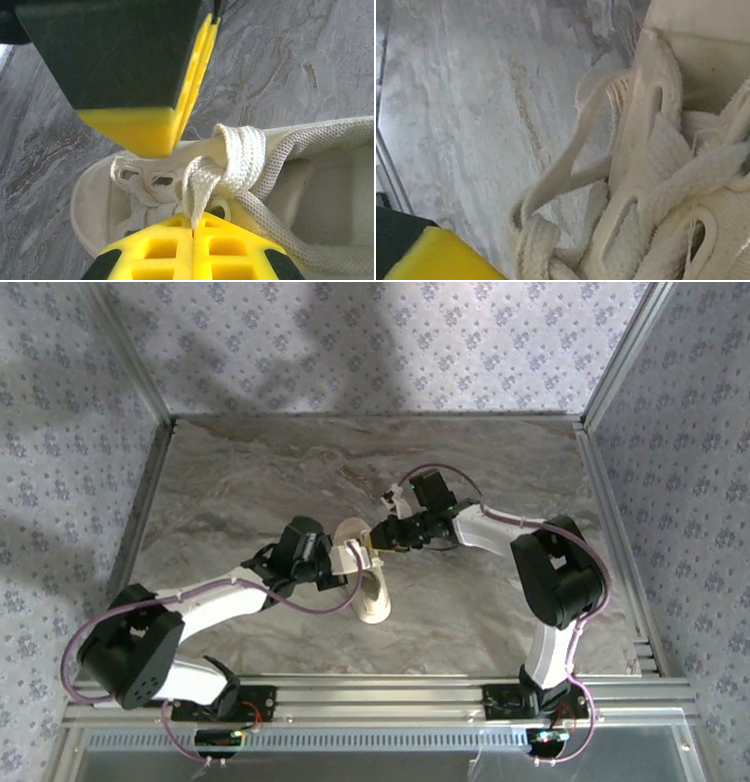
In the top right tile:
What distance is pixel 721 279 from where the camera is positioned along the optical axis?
101mm

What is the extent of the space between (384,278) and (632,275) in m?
0.06

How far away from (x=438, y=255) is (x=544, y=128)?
0.17 meters

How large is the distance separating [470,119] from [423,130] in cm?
11.7

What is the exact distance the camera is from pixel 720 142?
0.340 feet

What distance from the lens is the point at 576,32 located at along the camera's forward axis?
0.841 feet

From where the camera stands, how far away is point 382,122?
62.6 centimetres

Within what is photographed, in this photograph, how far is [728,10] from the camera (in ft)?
0.35

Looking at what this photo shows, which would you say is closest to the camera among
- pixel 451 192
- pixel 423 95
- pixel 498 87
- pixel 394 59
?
pixel 498 87

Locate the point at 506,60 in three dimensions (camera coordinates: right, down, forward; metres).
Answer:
(-0.036, -0.051, 0.329)

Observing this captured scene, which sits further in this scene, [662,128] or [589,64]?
[589,64]

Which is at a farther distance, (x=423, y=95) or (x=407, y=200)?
(x=407, y=200)

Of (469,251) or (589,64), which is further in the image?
(589,64)

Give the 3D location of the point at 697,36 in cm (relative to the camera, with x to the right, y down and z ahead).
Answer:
(3.2, -2.5, 11.7)

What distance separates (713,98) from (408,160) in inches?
18.00

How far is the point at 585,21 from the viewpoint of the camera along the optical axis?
0.815 feet

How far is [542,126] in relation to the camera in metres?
0.29

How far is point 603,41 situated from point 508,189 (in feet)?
0.43

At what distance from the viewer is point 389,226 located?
0.14 metres

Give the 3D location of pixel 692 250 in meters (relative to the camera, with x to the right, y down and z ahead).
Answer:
(0.029, 0.025, 0.108)

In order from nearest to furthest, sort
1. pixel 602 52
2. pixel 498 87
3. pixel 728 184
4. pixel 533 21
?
pixel 728 184, pixel 602 52, pixel 533 21, pixel 498 87

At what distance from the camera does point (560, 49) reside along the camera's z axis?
270 mm

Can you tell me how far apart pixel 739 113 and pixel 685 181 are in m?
0.02
